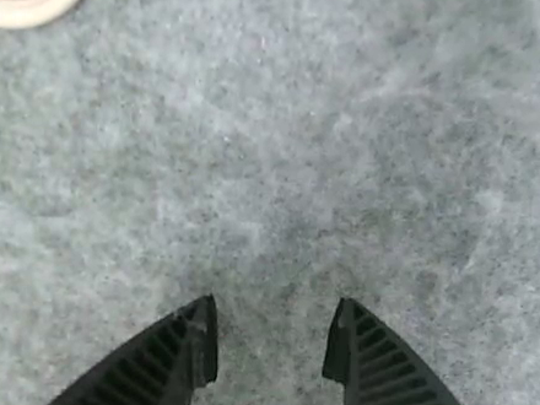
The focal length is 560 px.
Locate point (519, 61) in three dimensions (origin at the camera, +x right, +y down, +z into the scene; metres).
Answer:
(0.062, -0.035, 0.144)

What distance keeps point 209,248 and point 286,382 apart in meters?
0.038

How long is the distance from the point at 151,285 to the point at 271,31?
0.213 ft

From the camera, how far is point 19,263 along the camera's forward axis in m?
0.120

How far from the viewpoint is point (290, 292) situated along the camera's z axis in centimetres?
13.3

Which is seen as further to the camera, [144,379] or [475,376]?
[475,376]

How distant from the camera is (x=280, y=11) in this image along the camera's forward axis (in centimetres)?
13.1

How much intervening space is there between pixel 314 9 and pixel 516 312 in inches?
3.61

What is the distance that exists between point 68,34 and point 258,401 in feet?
0.310

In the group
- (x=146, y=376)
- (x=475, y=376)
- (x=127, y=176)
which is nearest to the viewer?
(x=146, y=376)

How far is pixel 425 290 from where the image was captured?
0.141 meters

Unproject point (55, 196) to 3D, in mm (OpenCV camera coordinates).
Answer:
(-47, -1, 121)

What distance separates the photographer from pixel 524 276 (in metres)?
0.147

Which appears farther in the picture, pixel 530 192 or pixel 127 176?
pixel 530 192

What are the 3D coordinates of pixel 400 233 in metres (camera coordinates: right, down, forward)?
(0.032, 0.008, 0.139)

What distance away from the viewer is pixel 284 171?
13.2cm

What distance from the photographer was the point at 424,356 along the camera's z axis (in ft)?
0.465

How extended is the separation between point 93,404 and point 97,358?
1.57 inches

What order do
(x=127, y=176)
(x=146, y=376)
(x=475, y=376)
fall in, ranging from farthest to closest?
(x=475, y=376) > (x=127, y=176) > (x=146, y=376)

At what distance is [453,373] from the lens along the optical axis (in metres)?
0.144

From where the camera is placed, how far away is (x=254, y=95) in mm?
130
